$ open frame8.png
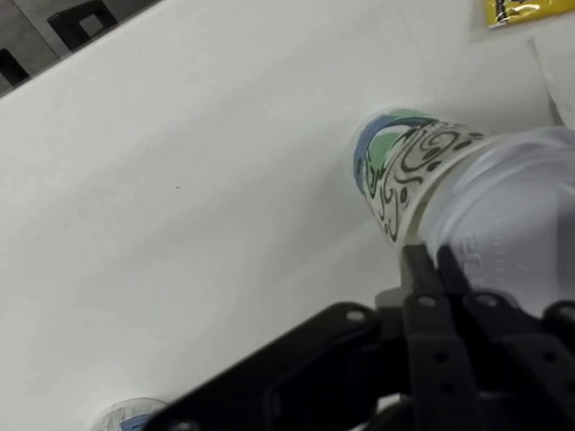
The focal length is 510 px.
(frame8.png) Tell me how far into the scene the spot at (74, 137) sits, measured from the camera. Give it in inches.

10.7 inches.

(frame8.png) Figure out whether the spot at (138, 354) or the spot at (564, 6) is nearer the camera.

The spot at (564, 6).

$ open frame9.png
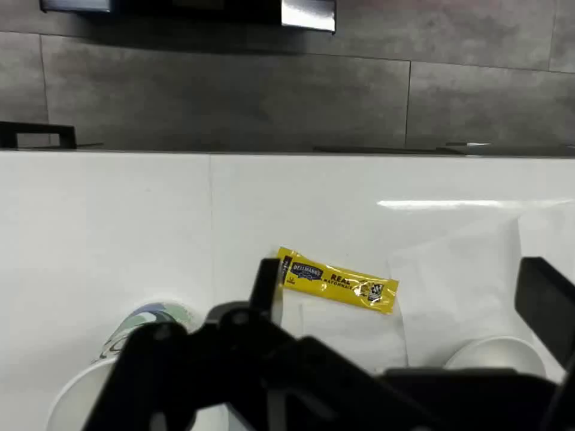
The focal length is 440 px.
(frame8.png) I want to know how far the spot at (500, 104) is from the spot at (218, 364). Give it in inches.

9.9 inches.

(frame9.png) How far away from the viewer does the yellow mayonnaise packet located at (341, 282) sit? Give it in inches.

13.7 inches.

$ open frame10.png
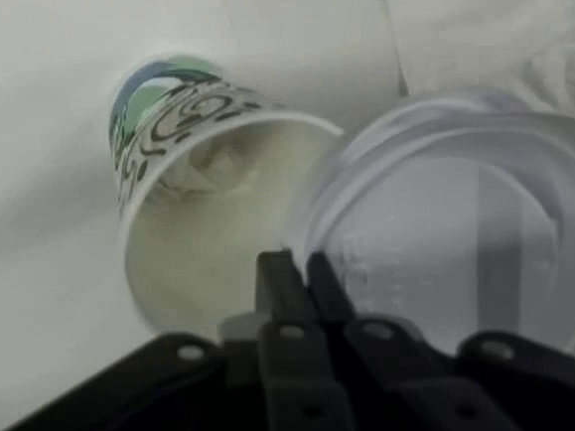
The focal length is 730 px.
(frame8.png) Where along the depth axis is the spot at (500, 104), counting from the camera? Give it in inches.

12.2 inches.

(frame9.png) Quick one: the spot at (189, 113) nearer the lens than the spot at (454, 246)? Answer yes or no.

No.

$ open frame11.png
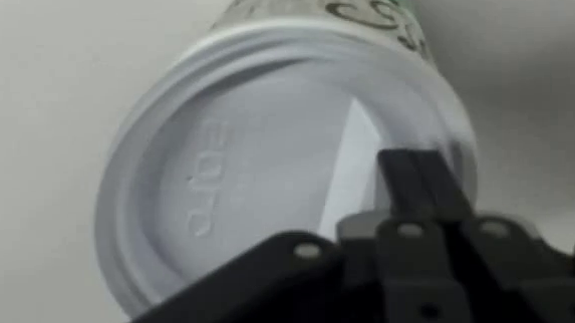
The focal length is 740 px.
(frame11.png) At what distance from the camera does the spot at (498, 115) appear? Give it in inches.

12.2 inches.

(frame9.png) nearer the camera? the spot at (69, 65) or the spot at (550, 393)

The spot at (550, 393).

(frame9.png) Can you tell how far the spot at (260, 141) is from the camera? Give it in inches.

46.3 inches.

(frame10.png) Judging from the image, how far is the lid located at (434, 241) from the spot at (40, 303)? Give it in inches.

8.9 inches.

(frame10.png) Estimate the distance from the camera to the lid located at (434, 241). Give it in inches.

7.4 inches.

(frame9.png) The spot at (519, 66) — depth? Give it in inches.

48.6 inches.

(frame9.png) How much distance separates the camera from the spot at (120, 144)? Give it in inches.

44.3 inches.

